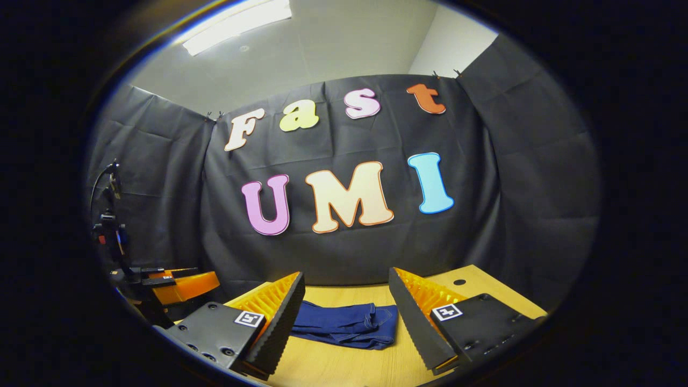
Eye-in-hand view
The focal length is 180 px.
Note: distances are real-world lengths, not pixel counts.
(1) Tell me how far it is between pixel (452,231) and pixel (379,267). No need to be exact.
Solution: 15 inches
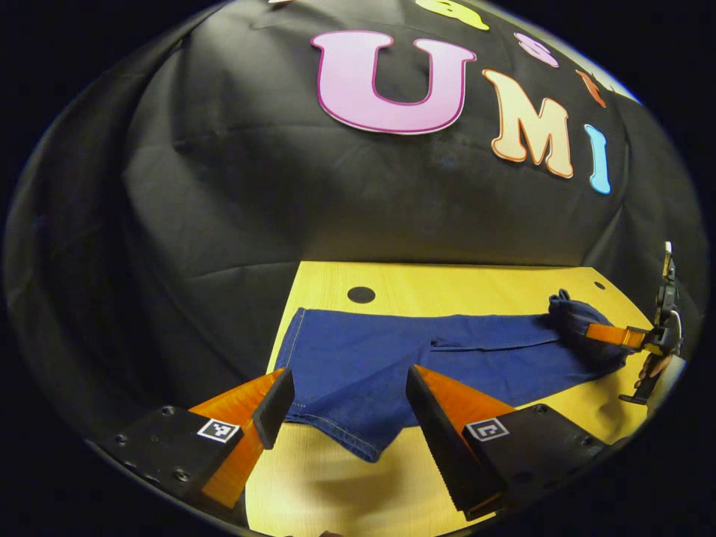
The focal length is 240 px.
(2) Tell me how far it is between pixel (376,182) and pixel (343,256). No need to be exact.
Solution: 9 inches
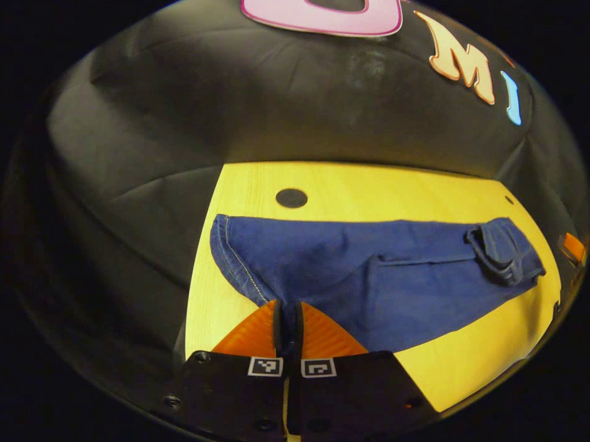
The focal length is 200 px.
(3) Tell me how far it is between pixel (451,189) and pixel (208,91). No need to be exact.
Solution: 25 inches
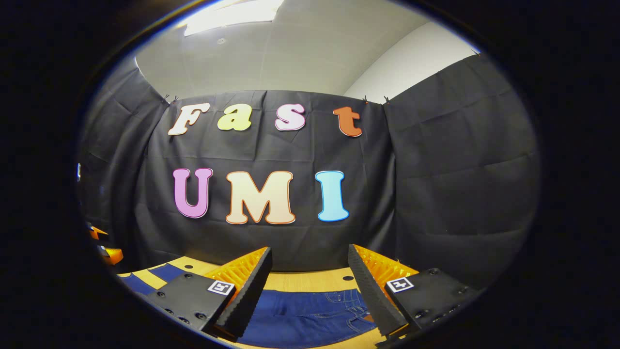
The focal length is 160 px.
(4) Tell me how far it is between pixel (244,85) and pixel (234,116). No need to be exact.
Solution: 62 inches
